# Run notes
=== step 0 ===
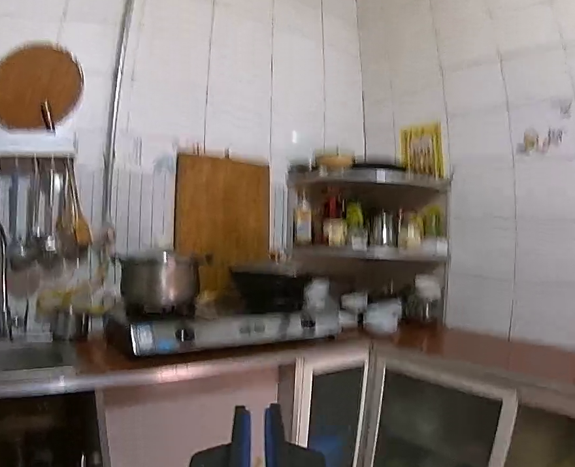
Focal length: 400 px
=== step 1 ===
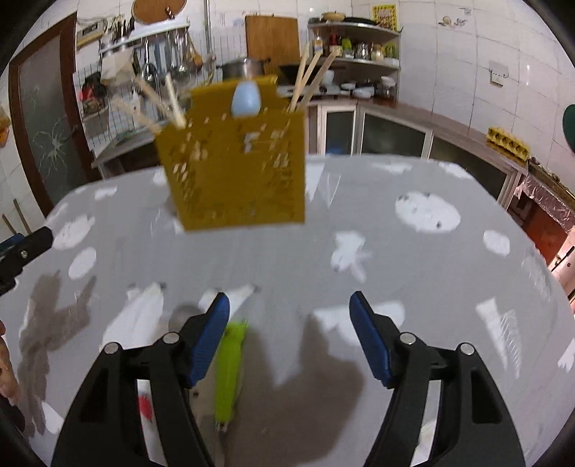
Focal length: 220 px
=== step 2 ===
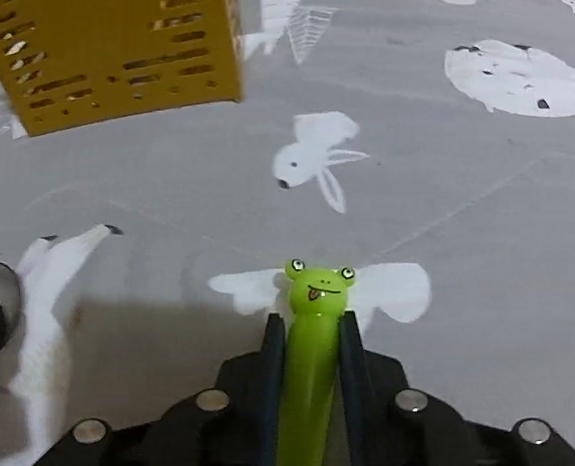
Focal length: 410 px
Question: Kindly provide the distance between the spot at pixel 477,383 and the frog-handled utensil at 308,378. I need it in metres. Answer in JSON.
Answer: {"value_m": 0.06}

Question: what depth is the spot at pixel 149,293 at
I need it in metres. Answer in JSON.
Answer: {"value_m": 0.15}

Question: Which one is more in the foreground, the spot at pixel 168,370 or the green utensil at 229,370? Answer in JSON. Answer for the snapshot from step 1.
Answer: {"value": "spot at pixel 168,370"}

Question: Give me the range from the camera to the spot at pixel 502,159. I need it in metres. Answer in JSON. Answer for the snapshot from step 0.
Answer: {"value_m": 1.57}

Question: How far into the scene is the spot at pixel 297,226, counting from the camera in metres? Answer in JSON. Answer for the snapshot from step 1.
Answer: {"value_m": 0.26}

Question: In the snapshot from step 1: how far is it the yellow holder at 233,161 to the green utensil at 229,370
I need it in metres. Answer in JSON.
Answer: {"value_m": 0.19}

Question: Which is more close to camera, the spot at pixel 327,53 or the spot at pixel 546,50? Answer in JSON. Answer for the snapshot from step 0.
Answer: {"value": "spot at pixel 546,50"}

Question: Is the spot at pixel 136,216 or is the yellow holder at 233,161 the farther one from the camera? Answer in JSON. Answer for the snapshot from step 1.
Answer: {"value": "spot at pixel 136,216"}

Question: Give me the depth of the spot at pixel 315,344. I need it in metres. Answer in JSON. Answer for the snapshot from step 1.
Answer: {"value_m": 0.15}

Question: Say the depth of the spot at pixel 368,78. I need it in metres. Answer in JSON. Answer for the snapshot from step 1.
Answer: {"value_m": 1.49}

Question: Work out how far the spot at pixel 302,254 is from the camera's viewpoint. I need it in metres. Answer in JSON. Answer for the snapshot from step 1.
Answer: {"value_m": 0.22}

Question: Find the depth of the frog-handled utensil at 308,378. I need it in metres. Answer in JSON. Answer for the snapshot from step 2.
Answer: {"value_m": 0.10}

